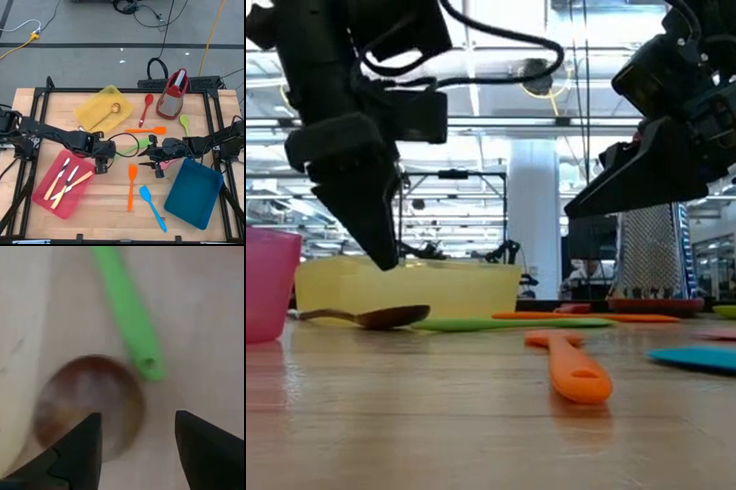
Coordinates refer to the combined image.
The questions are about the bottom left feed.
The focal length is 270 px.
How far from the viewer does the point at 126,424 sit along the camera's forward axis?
5.77 inches

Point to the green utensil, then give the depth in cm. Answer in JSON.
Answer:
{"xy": [124, 302], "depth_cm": 15.6}

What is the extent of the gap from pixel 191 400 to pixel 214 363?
0.025m

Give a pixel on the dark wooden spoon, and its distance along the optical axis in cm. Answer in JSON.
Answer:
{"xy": [89, 401], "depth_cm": 15.0}

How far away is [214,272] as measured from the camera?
0.160 meters

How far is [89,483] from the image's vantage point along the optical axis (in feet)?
0.258

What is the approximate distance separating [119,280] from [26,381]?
0.086m

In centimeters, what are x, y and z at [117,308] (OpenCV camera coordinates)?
(-0.3, -3.5, 15.7)

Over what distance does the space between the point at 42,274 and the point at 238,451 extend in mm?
152

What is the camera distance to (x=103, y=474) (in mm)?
162

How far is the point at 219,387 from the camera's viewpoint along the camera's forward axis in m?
0.158

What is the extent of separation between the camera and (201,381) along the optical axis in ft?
0.521

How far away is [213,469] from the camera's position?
75 mm

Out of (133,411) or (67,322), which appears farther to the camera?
(67,322)

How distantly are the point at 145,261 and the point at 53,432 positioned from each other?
11.6 centimetres

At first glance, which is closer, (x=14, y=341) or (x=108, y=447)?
(x=108, y=447)

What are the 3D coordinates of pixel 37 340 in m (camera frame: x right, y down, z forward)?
(-0.054, -0.018, 0.168)

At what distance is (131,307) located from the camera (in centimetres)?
15.6

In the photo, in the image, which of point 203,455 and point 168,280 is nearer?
point 203,455
